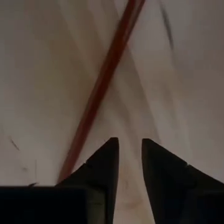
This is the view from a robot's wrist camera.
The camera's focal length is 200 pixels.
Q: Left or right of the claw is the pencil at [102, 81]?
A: left
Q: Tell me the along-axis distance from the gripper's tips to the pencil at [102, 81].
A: around 16 mm
